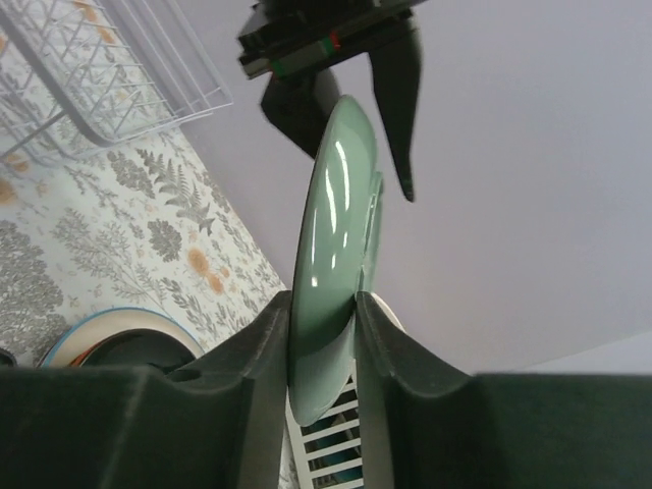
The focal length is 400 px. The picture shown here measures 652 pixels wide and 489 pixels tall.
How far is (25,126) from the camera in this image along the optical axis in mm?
385

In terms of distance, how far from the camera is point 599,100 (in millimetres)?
607

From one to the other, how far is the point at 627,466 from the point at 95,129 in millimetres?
351

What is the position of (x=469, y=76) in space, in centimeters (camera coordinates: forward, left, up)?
(60.8, -21.9, 26.3)

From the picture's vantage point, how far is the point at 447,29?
58.4 cm

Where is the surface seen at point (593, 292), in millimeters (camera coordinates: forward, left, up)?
(741, -499, -82)

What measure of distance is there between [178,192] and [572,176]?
0.627m

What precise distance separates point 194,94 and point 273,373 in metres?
0.658

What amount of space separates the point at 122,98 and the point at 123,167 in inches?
4.92

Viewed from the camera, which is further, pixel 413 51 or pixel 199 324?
pixel 199 324

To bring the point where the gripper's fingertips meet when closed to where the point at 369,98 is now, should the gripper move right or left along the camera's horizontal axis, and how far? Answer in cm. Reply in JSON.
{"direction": "right", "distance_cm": 6.9}

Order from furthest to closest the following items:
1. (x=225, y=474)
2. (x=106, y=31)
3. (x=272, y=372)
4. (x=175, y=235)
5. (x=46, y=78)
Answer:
(x=106, y=31), (x=175, y=235), (x=46, y=78), (x=272, y=372), (x=225, y=474)

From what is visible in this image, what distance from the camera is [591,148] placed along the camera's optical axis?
63.6 centimetres

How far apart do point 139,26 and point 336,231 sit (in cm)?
66.0

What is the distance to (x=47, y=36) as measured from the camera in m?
0.462

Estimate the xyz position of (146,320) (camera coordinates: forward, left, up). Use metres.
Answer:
(0.386, 0.175, -0.069)

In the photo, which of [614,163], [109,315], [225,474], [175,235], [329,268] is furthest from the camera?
[614,163]

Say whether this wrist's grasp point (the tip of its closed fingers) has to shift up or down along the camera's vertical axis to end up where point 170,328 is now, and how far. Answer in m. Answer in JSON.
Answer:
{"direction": "down", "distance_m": 0.063}

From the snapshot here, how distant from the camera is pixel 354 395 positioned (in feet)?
1.704

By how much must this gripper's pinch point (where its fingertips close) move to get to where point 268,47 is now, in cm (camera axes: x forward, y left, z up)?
(1.5, 2.3, 10.2)

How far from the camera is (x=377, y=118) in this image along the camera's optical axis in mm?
645

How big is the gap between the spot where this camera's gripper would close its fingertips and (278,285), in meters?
0.600

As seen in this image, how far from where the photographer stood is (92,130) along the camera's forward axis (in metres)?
0.297

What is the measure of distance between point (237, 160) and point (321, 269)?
2.011 feet

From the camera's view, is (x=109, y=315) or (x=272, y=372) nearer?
(x=272, y=372)

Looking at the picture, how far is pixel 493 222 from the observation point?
0.703 meters

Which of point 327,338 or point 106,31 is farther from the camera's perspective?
point 106,31
